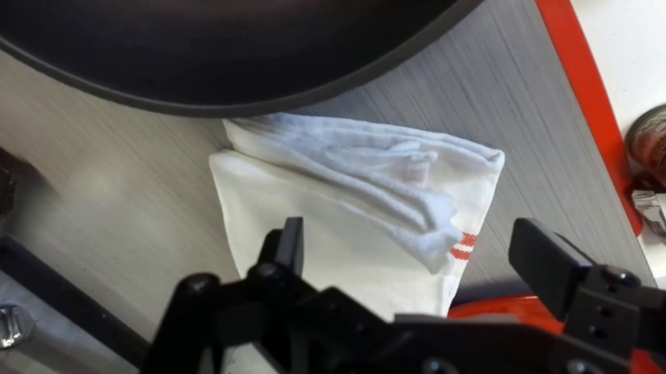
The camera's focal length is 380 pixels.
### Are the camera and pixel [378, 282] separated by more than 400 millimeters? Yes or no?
No.

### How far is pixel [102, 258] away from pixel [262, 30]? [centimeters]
Roughly 25.7 centimeters in a straight line.

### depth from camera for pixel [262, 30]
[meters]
I'd say 0.188 meters.

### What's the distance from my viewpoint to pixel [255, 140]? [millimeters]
Maybe 226 millimeters.

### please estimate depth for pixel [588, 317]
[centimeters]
Depth: 9.0 centimeters.

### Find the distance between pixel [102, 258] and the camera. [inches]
It's roughly 13.0 inches from the lens.

